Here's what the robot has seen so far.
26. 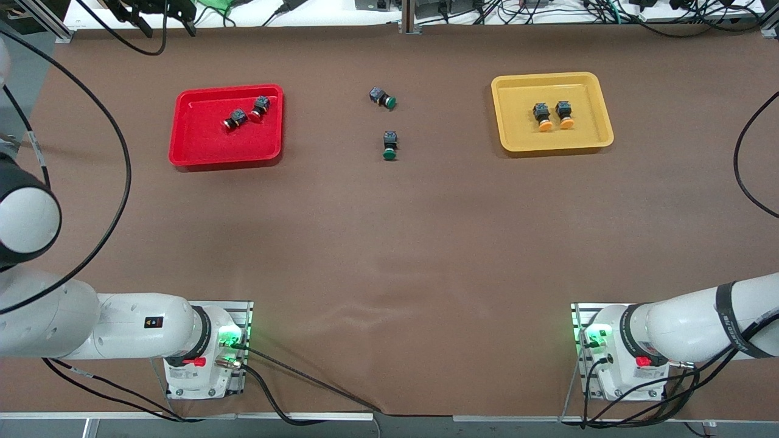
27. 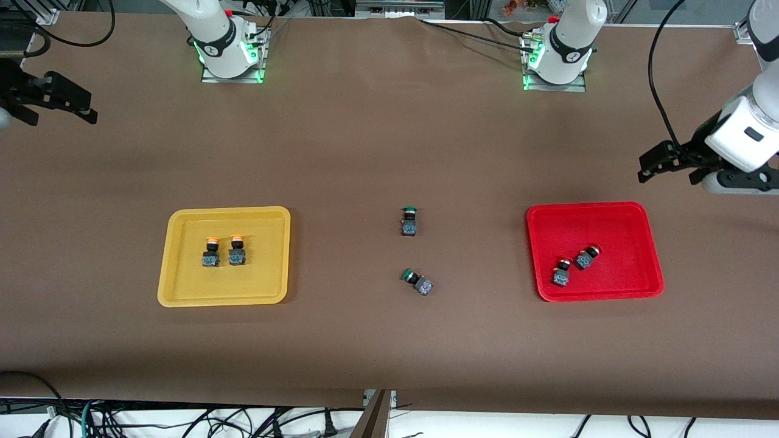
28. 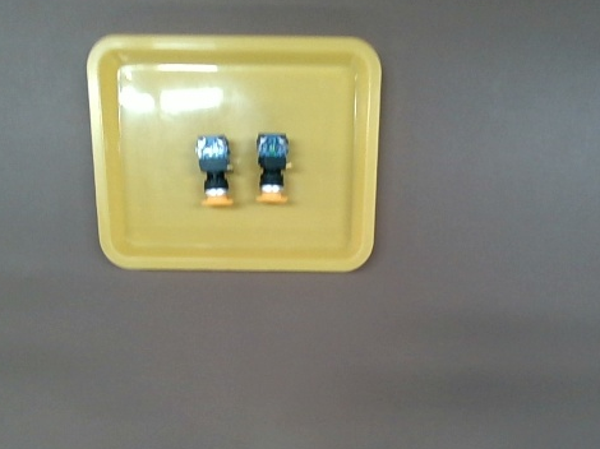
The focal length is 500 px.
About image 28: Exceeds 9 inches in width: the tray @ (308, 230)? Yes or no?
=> Yes
